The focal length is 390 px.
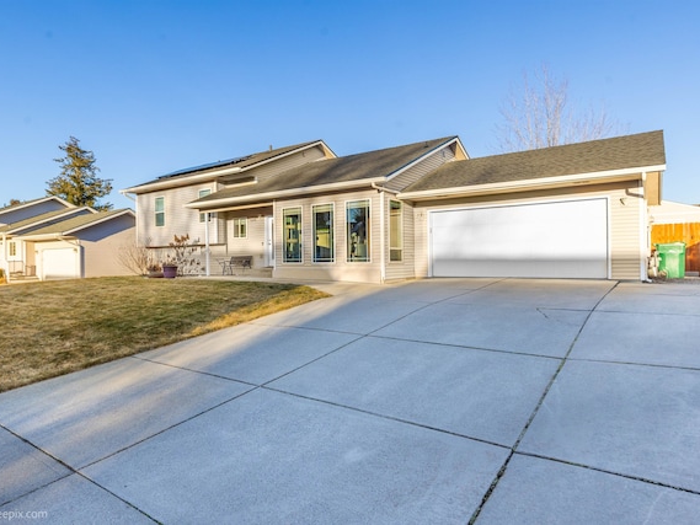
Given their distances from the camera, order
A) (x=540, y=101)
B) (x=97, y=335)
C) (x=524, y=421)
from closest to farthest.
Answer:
(x=524, y=421)
(x=97, y=335)
(x=540, y=101)

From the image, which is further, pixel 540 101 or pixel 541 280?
pixel 540 101

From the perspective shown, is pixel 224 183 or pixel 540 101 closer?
pixel 224 183

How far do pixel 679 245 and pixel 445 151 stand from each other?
743cm

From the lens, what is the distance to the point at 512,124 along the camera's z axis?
2212 cm

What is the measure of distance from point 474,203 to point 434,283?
278 centimetres

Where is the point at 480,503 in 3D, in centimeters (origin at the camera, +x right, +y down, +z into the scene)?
(69, 128, 210)

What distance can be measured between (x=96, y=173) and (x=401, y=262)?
42588 mm

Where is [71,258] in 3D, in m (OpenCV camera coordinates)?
(-14.46, -0.19, 19.89)

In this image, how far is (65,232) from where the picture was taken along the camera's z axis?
1904 cm

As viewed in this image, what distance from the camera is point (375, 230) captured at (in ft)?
36.4

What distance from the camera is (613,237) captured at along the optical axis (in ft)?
31.8

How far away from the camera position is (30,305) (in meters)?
8.94

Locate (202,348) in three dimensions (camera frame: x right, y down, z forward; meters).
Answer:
(-2.10, 1.22, 5.48)

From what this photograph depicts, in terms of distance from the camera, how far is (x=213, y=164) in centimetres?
1752

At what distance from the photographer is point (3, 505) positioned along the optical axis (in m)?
2.26

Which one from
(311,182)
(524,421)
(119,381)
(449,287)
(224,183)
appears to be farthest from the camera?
(224,183)

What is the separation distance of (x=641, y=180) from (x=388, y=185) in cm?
595

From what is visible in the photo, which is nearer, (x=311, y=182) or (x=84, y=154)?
(x=311, y=182)

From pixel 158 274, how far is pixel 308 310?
9.92 m

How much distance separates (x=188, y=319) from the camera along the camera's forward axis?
710cm

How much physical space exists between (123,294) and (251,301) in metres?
4.07

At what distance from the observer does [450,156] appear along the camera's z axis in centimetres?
1497
